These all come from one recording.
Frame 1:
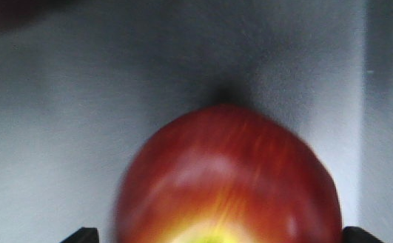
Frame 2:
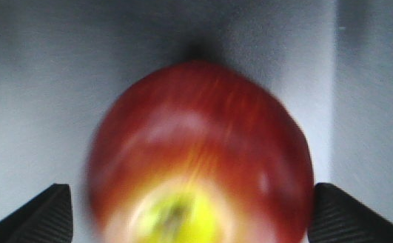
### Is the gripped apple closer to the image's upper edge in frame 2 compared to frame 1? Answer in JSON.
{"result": "yes"}

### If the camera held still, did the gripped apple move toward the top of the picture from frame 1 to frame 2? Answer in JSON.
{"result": "yes"}

